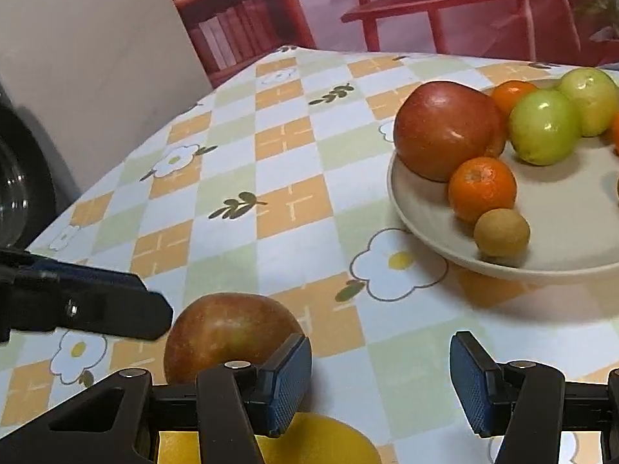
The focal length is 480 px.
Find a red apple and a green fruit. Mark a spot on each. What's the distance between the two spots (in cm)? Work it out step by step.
Red apple: at (447, 124), depth ≈ 26.8 cm
Green fruit: at (543, 118), depth ≈ 26.8 cm
Offset across the image ≈ 5.9 cm
Depth offset = 26.8 - 26.8 = 0.0 cm
Distance = sqrt(offset across the image^2 + depth offset^2) = sqrt(5.9^2 + 0.0^2) = 5.9 cm
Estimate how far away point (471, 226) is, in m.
0.270
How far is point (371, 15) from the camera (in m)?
0.825
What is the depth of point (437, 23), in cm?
85.0
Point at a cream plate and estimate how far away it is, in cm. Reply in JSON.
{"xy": [583, 235], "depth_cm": 24.2}
